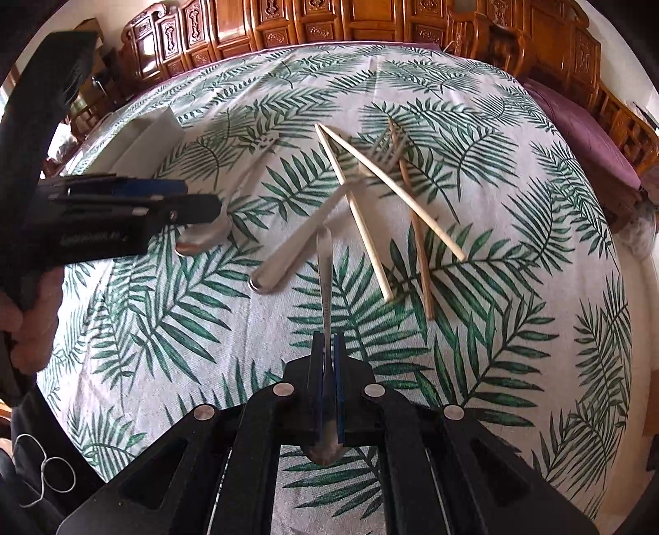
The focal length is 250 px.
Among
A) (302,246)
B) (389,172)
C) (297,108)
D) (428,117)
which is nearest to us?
(302,246)

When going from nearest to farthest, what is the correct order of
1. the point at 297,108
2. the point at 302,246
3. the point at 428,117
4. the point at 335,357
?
1. the point at 335,357
2. the point at 302,246
3. the point at 428,117
4. the point at 297,108

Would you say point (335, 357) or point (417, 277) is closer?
point (335, 357)

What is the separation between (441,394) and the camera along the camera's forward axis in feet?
0.389

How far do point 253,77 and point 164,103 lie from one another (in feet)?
0.808

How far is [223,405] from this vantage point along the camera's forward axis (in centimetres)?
12.8

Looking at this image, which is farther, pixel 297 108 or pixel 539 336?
pixel 297 108

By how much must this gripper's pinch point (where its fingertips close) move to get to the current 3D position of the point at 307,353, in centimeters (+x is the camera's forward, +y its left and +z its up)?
(0.9, 1.3, -0.6)

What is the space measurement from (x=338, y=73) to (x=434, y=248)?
0.336 m

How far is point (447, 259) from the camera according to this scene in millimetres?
152

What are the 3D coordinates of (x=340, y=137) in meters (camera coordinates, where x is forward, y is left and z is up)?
(0.217, -0.012, 0.135)

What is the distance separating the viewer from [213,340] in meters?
0.146

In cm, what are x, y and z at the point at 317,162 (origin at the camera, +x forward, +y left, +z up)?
(20.3, 0.9, 9.9)

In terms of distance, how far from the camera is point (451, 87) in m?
0.260

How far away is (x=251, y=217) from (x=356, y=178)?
8.7 centimetres

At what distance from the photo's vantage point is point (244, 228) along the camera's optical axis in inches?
7.13

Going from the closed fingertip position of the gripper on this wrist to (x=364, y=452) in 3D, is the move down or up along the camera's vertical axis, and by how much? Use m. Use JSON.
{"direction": "down", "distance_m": 0.056}

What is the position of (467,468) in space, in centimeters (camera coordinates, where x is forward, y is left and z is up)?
(4.4, -3.6, -4.9)

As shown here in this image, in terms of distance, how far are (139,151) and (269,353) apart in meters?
0.274

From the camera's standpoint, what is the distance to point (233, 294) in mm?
159

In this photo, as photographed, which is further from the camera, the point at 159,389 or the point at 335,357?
the point at 159,389

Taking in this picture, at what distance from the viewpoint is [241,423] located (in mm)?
63

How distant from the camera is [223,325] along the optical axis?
150 mm

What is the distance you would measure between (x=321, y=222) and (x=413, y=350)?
10.3 cm

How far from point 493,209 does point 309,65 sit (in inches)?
15.86

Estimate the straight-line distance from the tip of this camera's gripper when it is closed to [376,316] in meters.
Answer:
0.033

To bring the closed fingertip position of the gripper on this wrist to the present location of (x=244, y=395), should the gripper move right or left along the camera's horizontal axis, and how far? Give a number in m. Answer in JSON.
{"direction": "left", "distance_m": 0.049}
